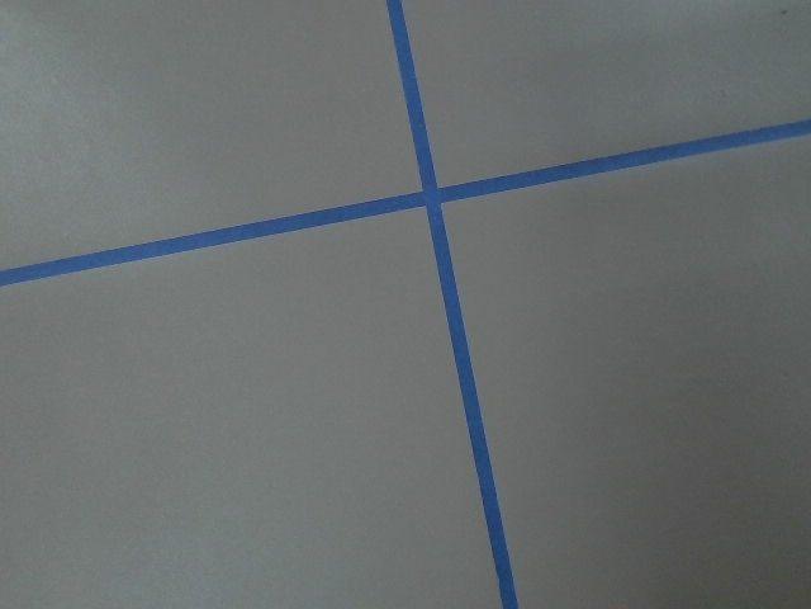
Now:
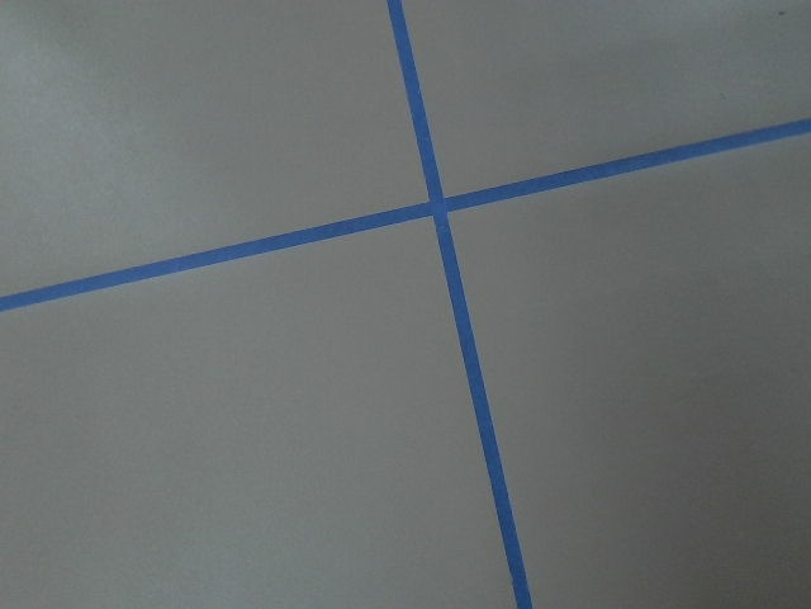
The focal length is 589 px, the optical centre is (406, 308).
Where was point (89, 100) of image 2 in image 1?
[61, 71]
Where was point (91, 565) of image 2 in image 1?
[57, 565]
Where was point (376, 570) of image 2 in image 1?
[359, 571]
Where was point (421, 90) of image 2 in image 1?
[416, 75]
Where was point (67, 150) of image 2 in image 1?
[37, 123]
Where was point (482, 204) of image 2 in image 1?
[477, 196]
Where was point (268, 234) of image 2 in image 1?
[252, 219]
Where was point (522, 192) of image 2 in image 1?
[518, 184]
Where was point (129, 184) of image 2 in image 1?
[104, 162]
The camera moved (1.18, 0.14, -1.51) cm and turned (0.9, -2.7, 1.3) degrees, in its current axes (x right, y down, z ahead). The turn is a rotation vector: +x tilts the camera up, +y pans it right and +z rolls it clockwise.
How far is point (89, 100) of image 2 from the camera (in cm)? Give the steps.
In image 1: (61, 71)
Lens distortion: small
With the camera's turn undone = (61, 71) rotated by (-0.9, 2.7, -1.3) degrees = (94, 95)
Disparity in x = 94 − 89 = 5 px, too small to triangulate
Depth ≈ 42.3 cm
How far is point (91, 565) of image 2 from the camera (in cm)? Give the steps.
In image 1: (57, 565)
Lens distortion: small
With the camera's turn undone = (57, 565) rotated by (-0.9, 2.7, -1.3) degrees = (97, 577)
Disparity in y = 577 − 565 = 12 px
Pixels from centre = 577 − 308 = 269 px
Depth = (focal length × move down − pixels from centre × move ahead) / disparity = (589 × 0.14 − 269 × (-1.51)) / 12 = (82.46 − (-406.19)) / 12 = 488.65 / 12 = 40.7 cm
